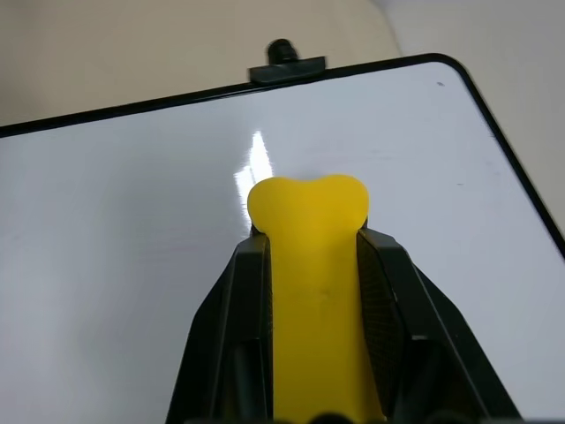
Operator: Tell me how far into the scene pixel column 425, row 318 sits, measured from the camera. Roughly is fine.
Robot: Depth: 6 centimeters.
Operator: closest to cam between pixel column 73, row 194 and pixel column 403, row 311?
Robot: The nearer one is pixel column 403, row 311.
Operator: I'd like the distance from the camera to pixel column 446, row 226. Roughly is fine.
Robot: It's roughly 11 centimeters from the lens.
